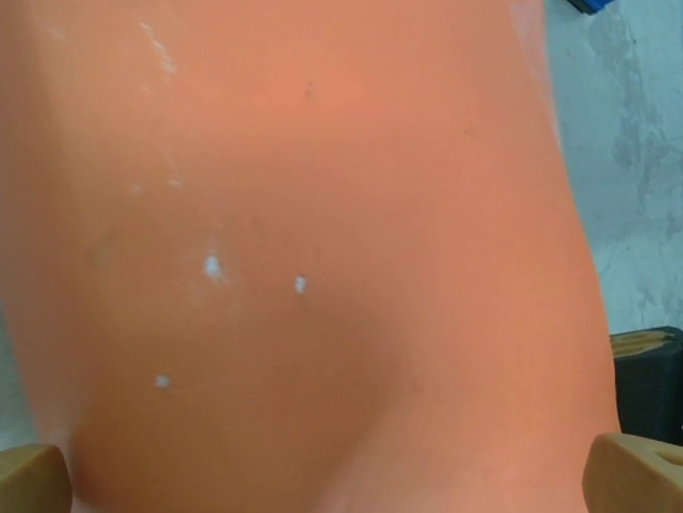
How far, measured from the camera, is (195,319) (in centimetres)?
7.6

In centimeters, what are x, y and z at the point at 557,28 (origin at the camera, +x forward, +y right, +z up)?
(33.6, 13.6, 14.3)

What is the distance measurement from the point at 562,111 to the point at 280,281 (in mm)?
306

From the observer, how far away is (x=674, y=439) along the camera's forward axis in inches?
7.27

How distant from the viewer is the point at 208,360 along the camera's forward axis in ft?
0.25

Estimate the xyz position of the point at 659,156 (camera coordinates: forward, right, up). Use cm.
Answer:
(46.0, 27.4, 8.6)

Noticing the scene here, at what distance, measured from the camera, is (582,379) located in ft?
0.53

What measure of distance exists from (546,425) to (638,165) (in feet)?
1.12

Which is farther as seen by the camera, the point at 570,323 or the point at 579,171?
the point at 579,171

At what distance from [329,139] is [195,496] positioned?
7.9 centimetres

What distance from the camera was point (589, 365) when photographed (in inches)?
6.42

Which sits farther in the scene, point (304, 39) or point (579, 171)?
point (579, 171)

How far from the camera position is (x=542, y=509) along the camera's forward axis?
0.16 metres

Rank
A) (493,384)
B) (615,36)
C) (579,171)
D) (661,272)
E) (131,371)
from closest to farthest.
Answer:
(131,371) → (493,384) → (579,171) → (615,36) → (661,272)

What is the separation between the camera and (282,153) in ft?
0.36

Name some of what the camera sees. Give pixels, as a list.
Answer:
- paper [296,289]

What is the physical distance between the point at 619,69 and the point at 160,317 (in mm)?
437

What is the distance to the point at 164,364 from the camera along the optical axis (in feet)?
0.24
